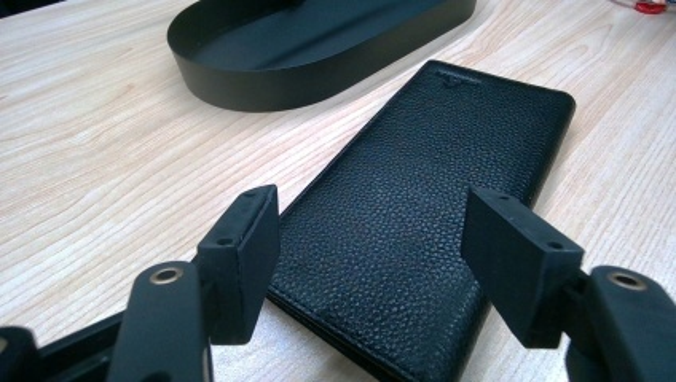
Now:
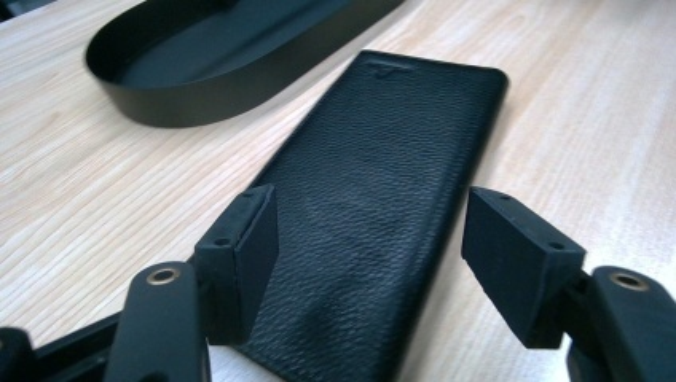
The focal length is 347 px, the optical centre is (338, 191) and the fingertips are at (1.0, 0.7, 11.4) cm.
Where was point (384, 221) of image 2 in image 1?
[455, 220]
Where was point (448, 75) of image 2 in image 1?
[516, 93]
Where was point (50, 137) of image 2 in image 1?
[125, 106]
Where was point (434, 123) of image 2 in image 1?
[502, 136]
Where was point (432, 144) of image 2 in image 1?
[501, 155]
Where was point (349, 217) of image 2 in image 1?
[421, 212]
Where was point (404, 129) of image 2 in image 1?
[472, 138]
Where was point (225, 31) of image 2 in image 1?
[292, 27]
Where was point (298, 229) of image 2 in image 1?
[371, 218]
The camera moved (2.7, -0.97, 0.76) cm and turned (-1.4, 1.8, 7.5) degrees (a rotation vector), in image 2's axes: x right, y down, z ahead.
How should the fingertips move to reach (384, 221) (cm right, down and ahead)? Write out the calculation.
In image 1: (455, 220)
Lens distortion: small
With the camera's turn undone = (455, 220) rotated by (1.4, -1.8, -7.5) degrees = (445, 197)
Shift in x = 445 - 384 = 61 px
Pixels from centre = 445 - 338 = 107 px
Depth = (focal length * move right - pixels from centre * move ahead) / shift = (347 * 2.7 - 107 * 0.76) / 61 = (936.9 - 81.32) / 61 = 855.58 / 61 = 14.0 cm
Right of the camera = (x - centre x) * depth / focal length = (384 - 338) * 14.0 / 347 = 1.9 cm
Down from the camera = (y - centre y) * depth / focal length = (221 - 191) * 14.0 / 347 = 1.2 cm
Offset = (right, down, depth) - fingertips = (1.9, 1.2, 14.0) - (1.0, 0.7, 11.4) = (0.9, 0.5, 2.6) cm
Between the fingers? no
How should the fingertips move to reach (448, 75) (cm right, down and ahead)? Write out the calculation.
In image 1: (516, 93)
Lens distortion: small
With the camera's turn undone = (516, 93) rotated by (1.4, -1.8, -7.5) degrees = (489, 64)
Shift in x = 489 - 448 = 41 px
Pixels from centre = 489 - 338 = 151 px
Depth = (focal length * move right - pixels from centre * move ahead) / shift = (347 * 2.7 - 151 * 0.76) / 41 = (936.9 - 114.76) / 41 = 822.14 / 41 = 20.1 cm
Right of the camera = (x - centre x) * depth / focal length = (448 - 338) * 20.1 / 347 = 6.4 cm
Down from the camera = (y - centre y) * depth / focal length = (75 - 191) * 20.1 / 347 = -6.7 cm
Offset = (right, down, depth) - fingertips = (6.4, -6.7, 20.1) - (1.0, 0.7, 11.4) = (5.4, -7.4, 8.7) cm
Between the fingers? no
